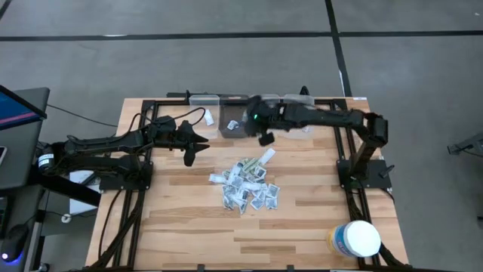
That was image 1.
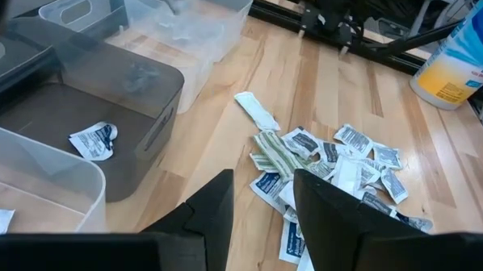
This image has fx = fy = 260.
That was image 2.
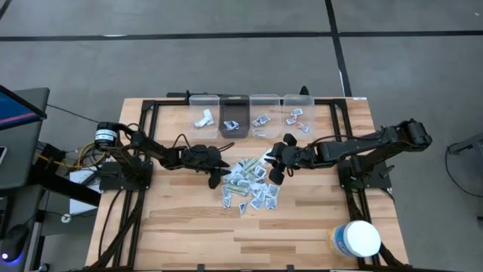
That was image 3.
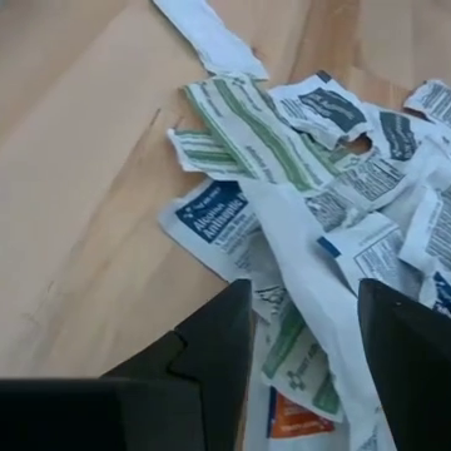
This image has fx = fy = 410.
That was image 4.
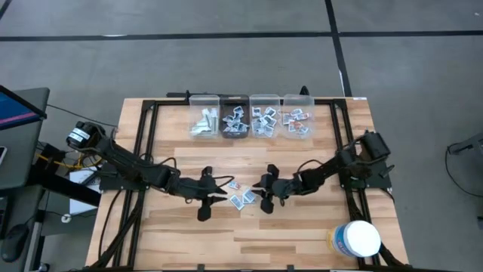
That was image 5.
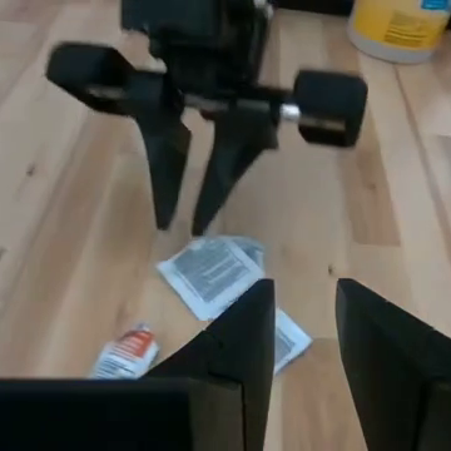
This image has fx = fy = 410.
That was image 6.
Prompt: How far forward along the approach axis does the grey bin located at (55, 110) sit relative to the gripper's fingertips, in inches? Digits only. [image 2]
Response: 8.1

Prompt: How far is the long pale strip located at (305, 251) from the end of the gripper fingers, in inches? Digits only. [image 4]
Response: 1.4

